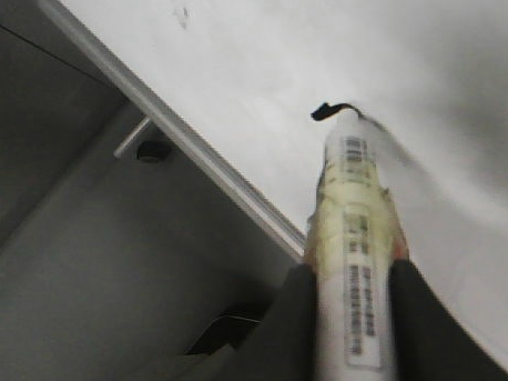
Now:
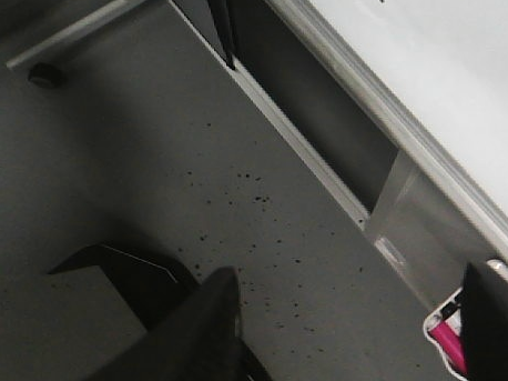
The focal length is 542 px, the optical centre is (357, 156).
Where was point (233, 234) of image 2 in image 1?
hidden
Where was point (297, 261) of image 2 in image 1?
hidden
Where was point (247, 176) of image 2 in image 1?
hidden
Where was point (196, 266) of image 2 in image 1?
hidden
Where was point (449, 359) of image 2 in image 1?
out of view
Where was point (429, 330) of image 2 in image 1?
out of view
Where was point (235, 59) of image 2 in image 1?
hidden
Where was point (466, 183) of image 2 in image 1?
out of view
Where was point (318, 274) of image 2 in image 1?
hidden
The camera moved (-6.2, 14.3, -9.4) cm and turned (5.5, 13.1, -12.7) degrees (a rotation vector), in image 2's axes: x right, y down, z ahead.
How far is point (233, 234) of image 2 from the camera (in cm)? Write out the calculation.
Match in image 1: hidden, so can't triangulate
Estimated depth ≈ 111.0 cm
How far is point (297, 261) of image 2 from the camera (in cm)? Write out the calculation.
Match in image 1: hidden, so can't triangulate
Estimated depth ≈ 110.2 cm
